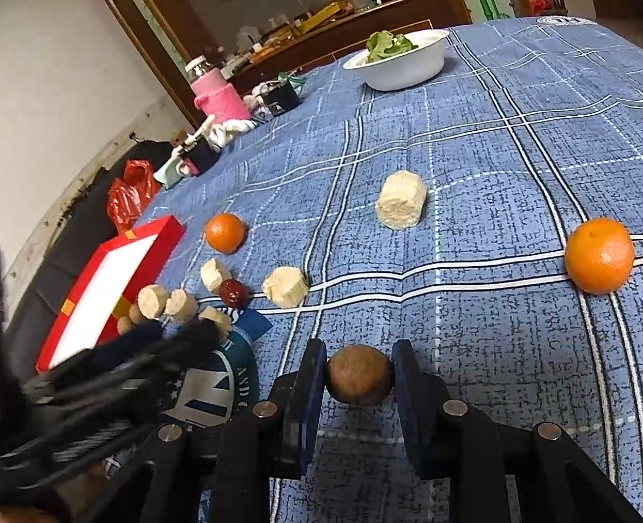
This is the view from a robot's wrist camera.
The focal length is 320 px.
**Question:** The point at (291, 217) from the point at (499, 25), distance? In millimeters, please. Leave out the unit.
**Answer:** 513

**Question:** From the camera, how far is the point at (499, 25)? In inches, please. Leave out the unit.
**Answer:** 14.8

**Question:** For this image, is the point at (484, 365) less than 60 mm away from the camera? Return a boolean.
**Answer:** False

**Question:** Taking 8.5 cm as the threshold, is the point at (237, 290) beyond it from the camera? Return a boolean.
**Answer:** True

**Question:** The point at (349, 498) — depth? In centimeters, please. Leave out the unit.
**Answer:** 10.4

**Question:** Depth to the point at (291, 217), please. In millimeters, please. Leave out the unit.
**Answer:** 266

